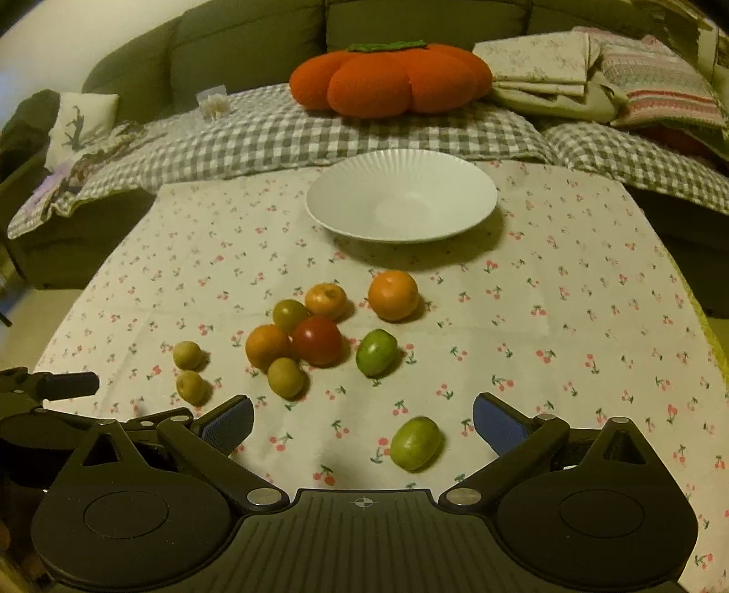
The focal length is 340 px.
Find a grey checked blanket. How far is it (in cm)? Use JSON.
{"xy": [269, 132], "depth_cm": 50.9}
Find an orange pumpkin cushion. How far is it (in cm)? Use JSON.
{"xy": [358, 81], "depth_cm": 42.5}
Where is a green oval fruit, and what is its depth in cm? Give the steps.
Pixel: (378, 351)
Opposite edges: (360, 370), (392, 335)
Span in pixels = √((392 − 360)² + (370 − 335)²) = 47 px
Physical span ≈ 3.5 cm
Distance from the camera = focal length × physical span ÷ span in pixels = 340 × 3.5 ÷ 47 = 25.3 cm
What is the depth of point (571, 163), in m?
0.435
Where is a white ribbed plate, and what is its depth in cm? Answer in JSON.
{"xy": [398, 194], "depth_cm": 41.7}
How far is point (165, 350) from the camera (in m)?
0.298
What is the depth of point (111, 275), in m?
0.396
